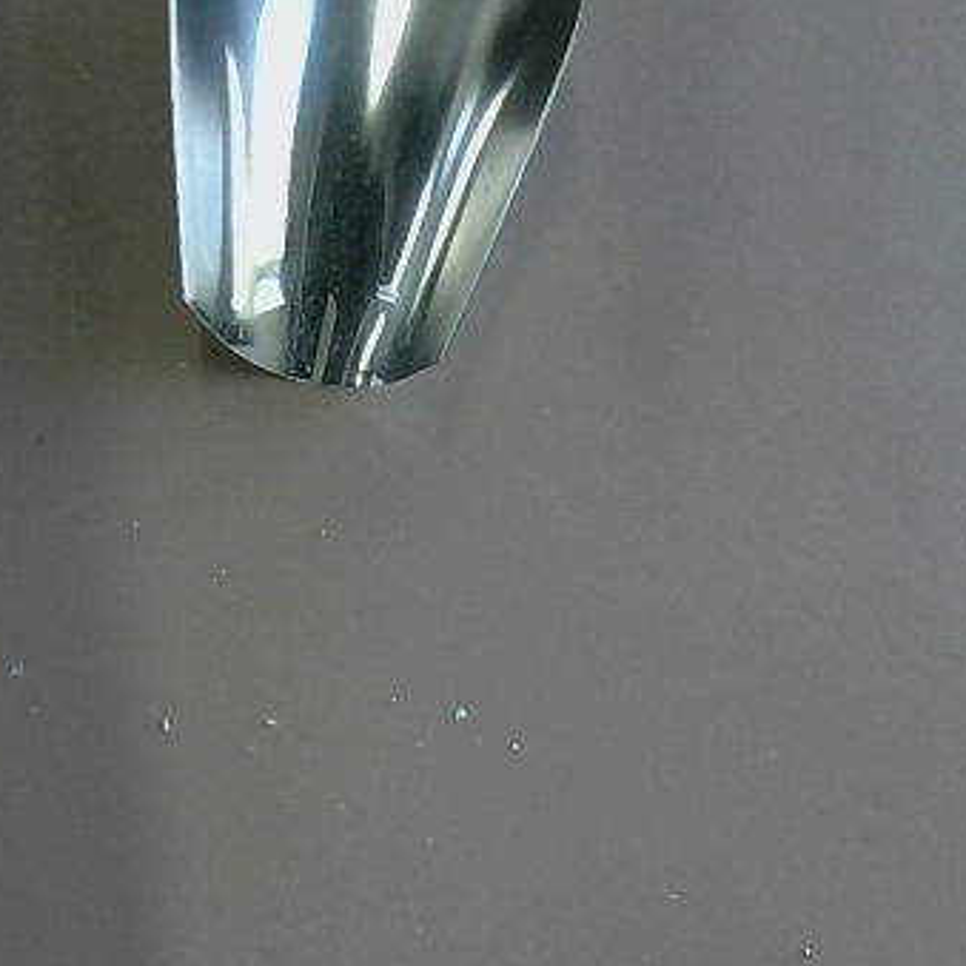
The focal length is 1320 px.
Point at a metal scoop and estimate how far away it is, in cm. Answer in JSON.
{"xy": [363, 69], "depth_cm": 32.1}
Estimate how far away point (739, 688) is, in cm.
36.7
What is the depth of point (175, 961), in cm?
36.8
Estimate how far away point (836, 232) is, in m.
0.354
